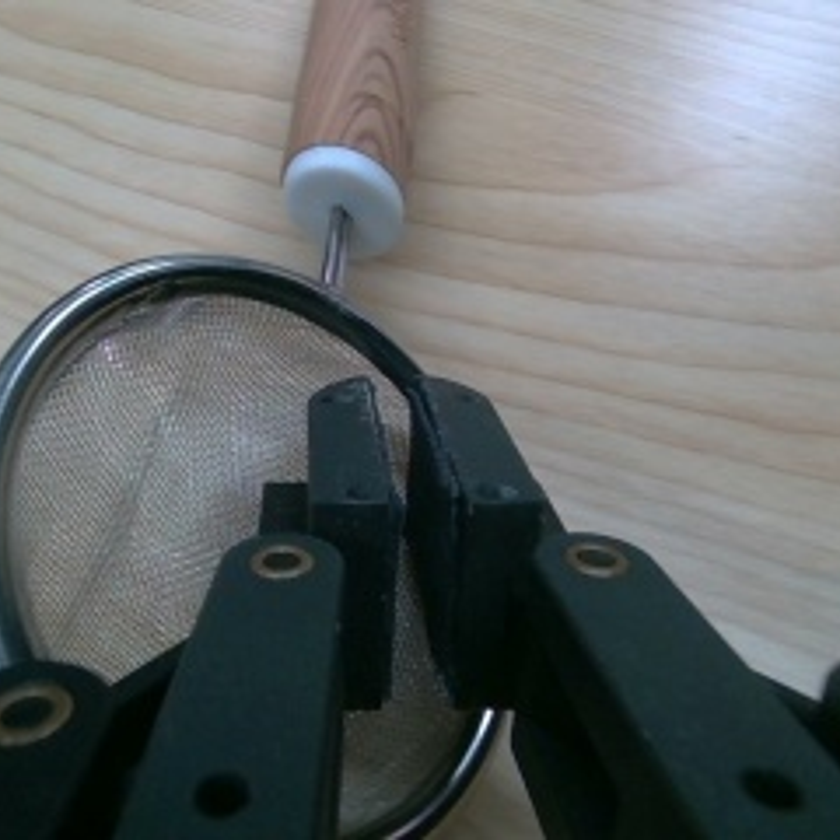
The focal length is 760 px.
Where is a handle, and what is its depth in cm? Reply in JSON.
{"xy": [348, 162], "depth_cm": 11.9}
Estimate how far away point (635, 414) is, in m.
0.119
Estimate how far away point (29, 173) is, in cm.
15.2
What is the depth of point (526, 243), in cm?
13.5
